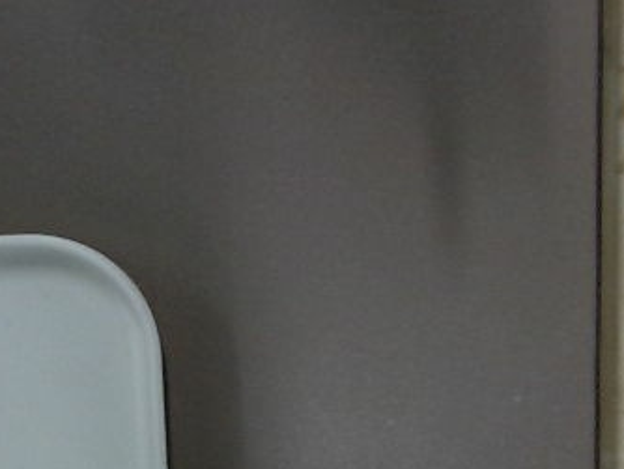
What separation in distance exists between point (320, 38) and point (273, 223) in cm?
5.4

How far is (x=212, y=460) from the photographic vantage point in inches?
10.19

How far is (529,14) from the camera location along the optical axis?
24.4 cm

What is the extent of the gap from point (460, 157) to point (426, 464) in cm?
9.1

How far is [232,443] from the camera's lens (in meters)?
0.26

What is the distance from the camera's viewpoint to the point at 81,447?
0.835 feet

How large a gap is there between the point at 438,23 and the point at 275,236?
7.6 centimetres

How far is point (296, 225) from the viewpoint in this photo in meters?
0.25

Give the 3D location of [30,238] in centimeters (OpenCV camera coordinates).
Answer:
(-7.8, 0.1, 23.7)

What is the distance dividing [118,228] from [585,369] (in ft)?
0.47

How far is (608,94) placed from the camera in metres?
0.24

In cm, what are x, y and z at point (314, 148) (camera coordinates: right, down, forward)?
(0.1, -2.5, 24.7)

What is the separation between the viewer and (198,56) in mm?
242

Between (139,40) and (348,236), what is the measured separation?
0.268 feet

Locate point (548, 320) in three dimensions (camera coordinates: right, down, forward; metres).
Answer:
(0.069, 0.025, 0.256)

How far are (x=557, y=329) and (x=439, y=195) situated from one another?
53 millimetres

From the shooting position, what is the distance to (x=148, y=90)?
243 mm

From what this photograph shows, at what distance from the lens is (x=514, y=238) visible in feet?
0.83
